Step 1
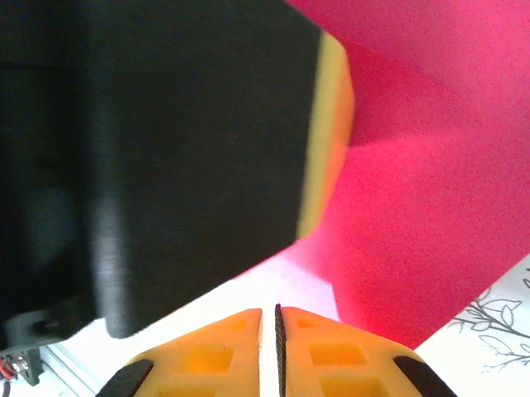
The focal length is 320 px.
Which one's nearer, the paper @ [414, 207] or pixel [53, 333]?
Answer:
The closer one is pixel [53, 333].
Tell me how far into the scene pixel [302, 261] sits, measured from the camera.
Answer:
11.1 cm.
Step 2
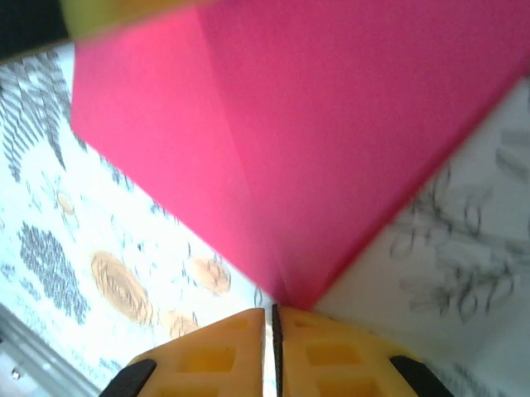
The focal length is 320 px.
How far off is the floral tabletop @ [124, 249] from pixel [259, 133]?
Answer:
~8.0 cm
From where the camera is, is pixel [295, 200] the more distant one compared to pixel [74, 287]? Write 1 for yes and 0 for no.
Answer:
0
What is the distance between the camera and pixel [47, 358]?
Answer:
Depth: 24.3 cm.
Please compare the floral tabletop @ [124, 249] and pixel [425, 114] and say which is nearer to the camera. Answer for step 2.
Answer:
It's pixel [425, 114].
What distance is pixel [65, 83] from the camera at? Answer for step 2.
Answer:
10.1 cm.
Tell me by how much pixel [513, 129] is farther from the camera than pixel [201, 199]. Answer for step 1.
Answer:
Around 2.3 cm, I think.
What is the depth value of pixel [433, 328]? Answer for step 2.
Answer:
Looks like 7.0 cm.
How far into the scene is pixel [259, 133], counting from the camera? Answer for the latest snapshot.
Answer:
Somewhere near 7.1 cm.
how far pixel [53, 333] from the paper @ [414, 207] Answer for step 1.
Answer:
approx 8.4 cm
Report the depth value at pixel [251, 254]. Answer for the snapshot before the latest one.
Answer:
5.7 cm, roughly.
